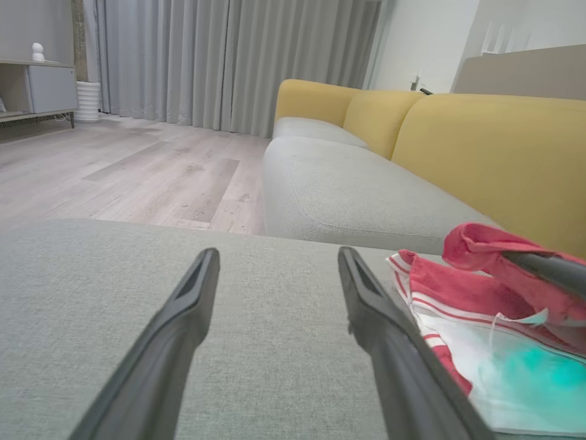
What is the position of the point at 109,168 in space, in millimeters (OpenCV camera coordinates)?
(-1054, -298, 1656)

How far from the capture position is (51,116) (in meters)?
2.563

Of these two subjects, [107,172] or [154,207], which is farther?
[107,172]

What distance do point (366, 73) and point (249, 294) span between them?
11.828ft

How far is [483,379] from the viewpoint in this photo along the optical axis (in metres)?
0.217

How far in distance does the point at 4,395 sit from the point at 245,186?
5.402 feet

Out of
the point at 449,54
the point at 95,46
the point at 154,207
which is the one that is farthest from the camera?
the point at 95,46

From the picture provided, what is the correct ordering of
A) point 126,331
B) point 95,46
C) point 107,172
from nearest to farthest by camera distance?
point 126,331 → point 107,172 → point 95,46

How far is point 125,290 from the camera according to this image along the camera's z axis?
260 millimetres

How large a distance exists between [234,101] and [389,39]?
5.547 ft

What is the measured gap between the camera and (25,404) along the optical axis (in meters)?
0.156

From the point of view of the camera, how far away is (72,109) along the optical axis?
231.6 centimetres

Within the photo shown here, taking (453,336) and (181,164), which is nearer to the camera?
(453,336)

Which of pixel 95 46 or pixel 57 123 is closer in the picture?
pixel 57 123

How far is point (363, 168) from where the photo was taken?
98.7 cm

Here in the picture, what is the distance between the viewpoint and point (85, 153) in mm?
1855

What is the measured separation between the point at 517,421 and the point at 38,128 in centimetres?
310.4

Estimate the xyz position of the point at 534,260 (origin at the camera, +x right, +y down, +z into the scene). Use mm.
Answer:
(166, 28, 209)

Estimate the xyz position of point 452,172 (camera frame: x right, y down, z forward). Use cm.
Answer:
(57.0, -16.9, 110.0)

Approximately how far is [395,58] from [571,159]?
231.5cm

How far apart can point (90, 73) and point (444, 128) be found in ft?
11.998

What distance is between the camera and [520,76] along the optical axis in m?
1.265

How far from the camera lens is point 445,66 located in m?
1.823
